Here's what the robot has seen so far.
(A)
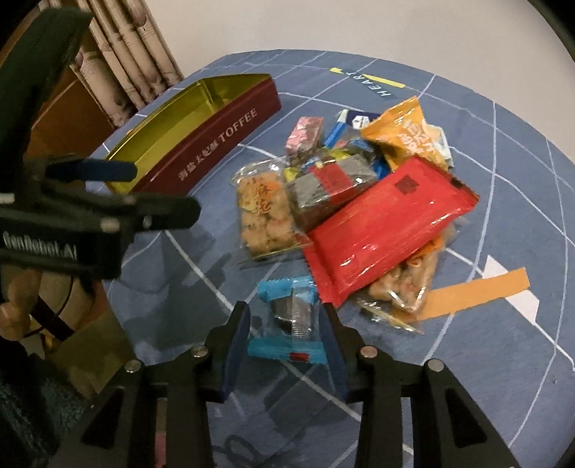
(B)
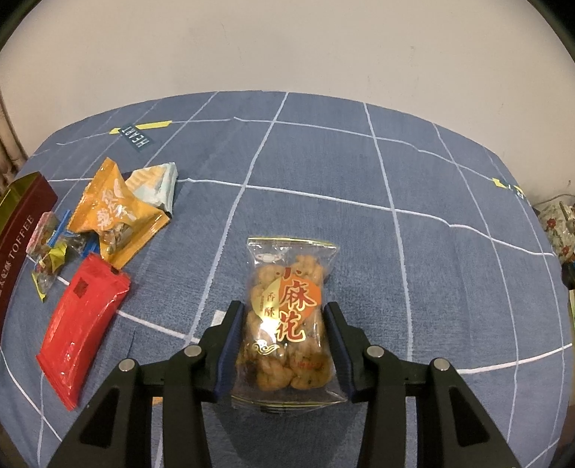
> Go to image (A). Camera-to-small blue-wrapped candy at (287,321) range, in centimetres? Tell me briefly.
About 12.4cm from the camera.
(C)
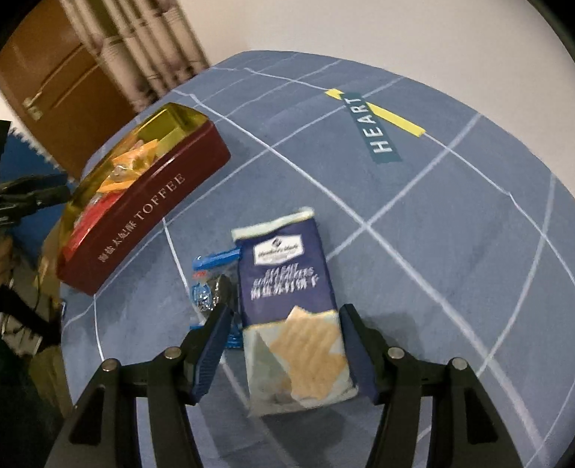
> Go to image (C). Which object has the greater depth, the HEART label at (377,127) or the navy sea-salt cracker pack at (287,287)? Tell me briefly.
The HEART label sits farther back.
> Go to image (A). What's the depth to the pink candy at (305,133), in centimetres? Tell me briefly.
Close to 18.6cm.
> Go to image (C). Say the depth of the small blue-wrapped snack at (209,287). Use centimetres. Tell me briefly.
Maybe 13.2cm.
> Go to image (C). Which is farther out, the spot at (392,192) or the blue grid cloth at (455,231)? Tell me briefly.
The spot at (392,192) is farther.
